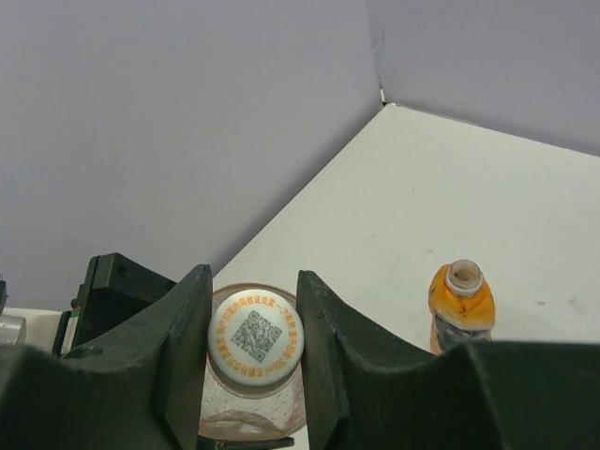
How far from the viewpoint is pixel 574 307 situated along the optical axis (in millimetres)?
550

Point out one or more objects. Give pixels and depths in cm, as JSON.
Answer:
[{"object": "orange bottle", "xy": [459, 304], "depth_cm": 40.1}]

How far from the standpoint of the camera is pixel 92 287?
0.693 feet

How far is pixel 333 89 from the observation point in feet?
2.594

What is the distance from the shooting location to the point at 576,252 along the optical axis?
594 mm

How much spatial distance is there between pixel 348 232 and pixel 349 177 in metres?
0.133

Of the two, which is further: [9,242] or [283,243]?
[283,243]

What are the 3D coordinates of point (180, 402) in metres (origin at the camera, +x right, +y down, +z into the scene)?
(-0.026, 0.038, 0.085)

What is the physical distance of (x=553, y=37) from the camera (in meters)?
0.597

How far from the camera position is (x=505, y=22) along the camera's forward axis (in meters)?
0.623

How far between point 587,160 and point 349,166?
1.266 feet

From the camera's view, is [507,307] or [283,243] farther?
[283,243]

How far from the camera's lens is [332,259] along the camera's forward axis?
0.704 metres

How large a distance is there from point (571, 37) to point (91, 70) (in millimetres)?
633

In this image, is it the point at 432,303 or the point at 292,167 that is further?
the point at 292,167

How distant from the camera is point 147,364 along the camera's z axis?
6.2 centimetres

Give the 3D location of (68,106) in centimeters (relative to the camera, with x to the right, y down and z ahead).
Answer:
(-28.0, -14.4, 46.6)

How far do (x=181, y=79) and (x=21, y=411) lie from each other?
58.6 cm
